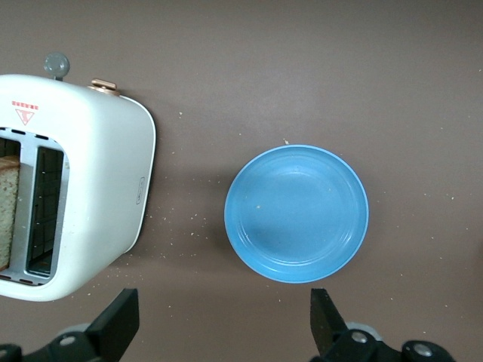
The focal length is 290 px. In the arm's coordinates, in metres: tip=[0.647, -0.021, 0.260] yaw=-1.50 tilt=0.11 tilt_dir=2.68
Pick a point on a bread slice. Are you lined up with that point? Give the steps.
Bread slice: pixel (9, 162)
Where the gripper would land: (247, 195)
Gap right in the picture ≈ -0.211 m
Gap up in the picture ≈ 0.067 m
Picture right, in the arm's axes = (cos(yaw), sin(yaw)) = (cos(-1.50), sin(-1.50)) = (0.071, -0.997)
Picture up, in the arm's axes = (-sin(yaw), cos(yaw)) = (0.997, 0.071)
Move = gap right × picture right + gap up × picture up = -0.211 × (0.071, -0.997) + 0.067 × (0.997, 0.071) = (0.052, 0.215) m
Goal = tip + move = (0.647, -0.021) + (0.052, 0.215) = (0.699, 0.194) m
Length of the move = √(0.052² + 0.215²) = 0.221 m
Lined up (within 0.02 m)? 0.221 ≥ 0.02, so no
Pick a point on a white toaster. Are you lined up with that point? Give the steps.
White toaster: pixel (83, 141)
Where the gripper would land: (247, 195)
Gap right in the picture ≈ -0.141 m
Gap up in the picture ≈ 0.084 m
Picture right, in the arm's axes = (cos(yaw), sin(yaw)) = (cos(-1.50), sin(-1.50)) = (0.071, -0.997)
Picture up, in the arm's axes = (-sin(yaw), cos(yaw)) = (0.997, 0.071)
Move = gap right × picture right + gap up × picture up = -0.141 × (0.071, -0.997) + 0.084 × (0.997, 0.071) = (0.074, 0.147) m
Goal = tip + move = (0.647, -0.021) + (0.074, 0.147) = (0.721, 0.126) m
Length of the move = √(0.074² + 0.147²) = 0.165 m
Lined up (within 0.02 m)? 0.165 ≥ 0.02, so no
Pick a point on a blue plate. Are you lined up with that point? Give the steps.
Blue plate: pixel (297, 207)
Where the gripper would land: (247, 195)
Gap right in the picture ≈ 0.073 m
Gap up in the picture ≈ -0.020 m
Picture right, in the arm's axes = (cos(yaw), sin(yaw)) = (cos(-1.50), sin(-1.50)) = (0.071, -0.997)
Picture up, in the arm's axes = (-sin(yaw), cos(yaw)) = (0.997, 0.071)
Move = gap right × picture right + gap up × picture up = 0.073 × (0.071, -0.997) + (-0.020) × (0.997, 0.071) = (-0.015, -0.074) m
Goal = tip + move = (0.647, -0.021) + (-0.015, -0.074) = (0.632, -0.095) m
Length of the move = √((-0.015)² + (-0.074)²) = 0.076 m
Lined up (within 0.02 m)? 0.076 ≥ 0.02, so no
